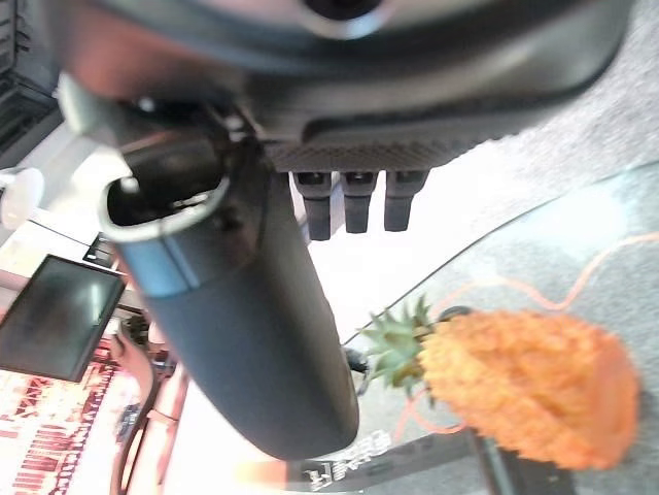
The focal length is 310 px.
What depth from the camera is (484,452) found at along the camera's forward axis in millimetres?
259

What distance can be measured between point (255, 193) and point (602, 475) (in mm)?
272

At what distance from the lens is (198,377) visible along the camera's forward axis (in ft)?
0.218

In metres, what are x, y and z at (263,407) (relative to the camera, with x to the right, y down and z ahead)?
(-0.015, 0.035, 0.072)

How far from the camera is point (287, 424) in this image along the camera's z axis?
0.078 metres

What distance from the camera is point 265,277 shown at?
0.192 feet

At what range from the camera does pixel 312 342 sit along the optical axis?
0.244 ft

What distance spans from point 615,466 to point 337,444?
8.24 inches

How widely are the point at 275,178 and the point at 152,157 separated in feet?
0.074

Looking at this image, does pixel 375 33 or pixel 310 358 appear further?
pixel 310 358

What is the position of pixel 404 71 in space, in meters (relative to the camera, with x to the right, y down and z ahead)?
(0.010, -0.025, 0.042)

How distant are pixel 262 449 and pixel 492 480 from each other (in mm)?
253

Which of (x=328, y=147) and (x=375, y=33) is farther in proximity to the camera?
(x=328, y=147)

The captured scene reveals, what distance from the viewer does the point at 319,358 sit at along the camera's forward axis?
0.077 meters

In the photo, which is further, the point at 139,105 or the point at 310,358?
the point at 310,358

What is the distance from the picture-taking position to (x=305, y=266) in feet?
0.233

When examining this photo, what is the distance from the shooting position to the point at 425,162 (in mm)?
72

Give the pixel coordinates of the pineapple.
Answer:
(530, 385)
